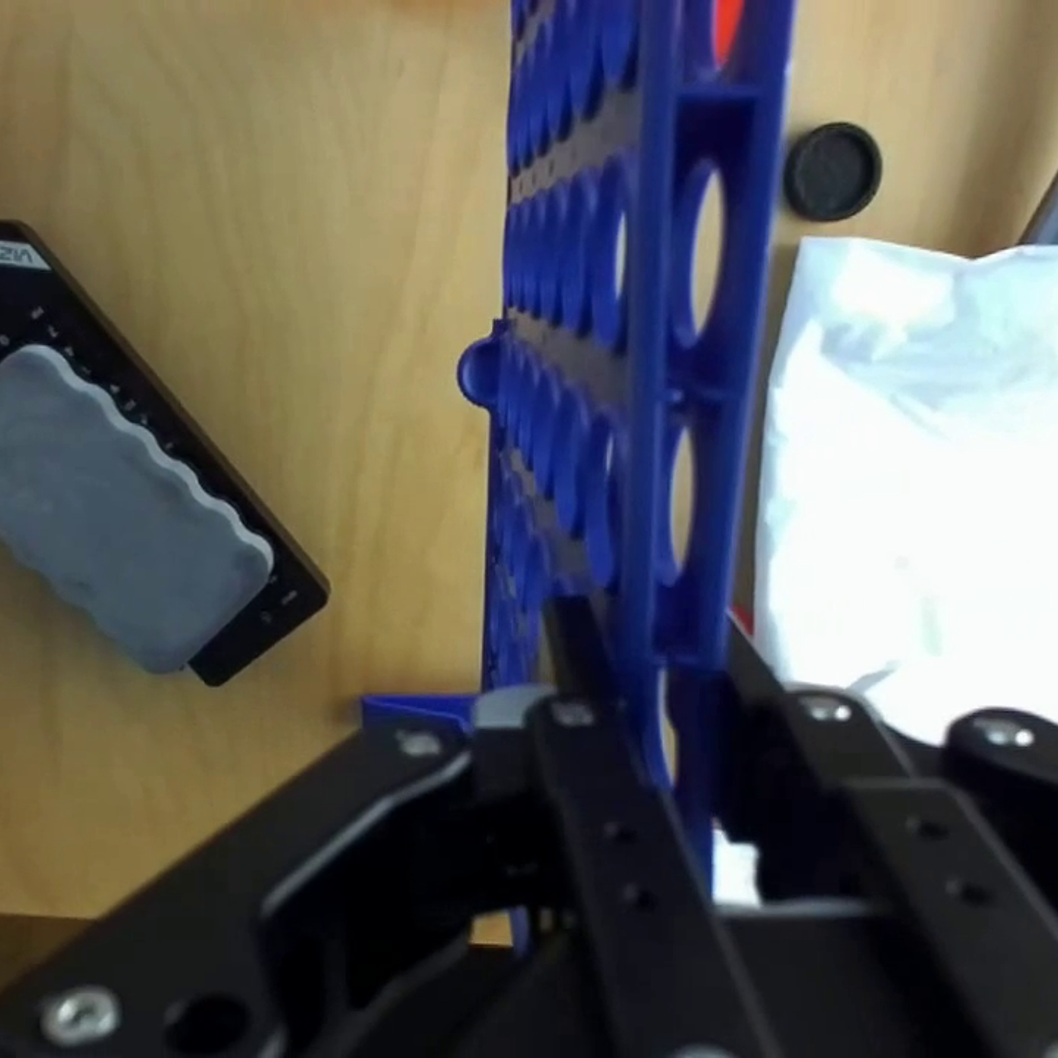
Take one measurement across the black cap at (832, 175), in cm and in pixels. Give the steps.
Actual span ~ 3.1 cm
Edges: (832, 122), (832, 222)
Span in the image = 222 - 122 = 100 px
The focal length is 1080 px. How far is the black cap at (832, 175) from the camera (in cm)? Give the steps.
Depth = focal length * actual span / span in the image = 1080 * 3.1 / 100 = 33.5 cm
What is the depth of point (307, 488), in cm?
38.3
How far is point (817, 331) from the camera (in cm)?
35.2
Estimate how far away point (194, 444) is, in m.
0.350
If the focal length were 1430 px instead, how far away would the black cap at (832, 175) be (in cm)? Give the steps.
Depth = focal length * actual span / span in the image = 1430 * 3.1 / 100 = 44.3 cm
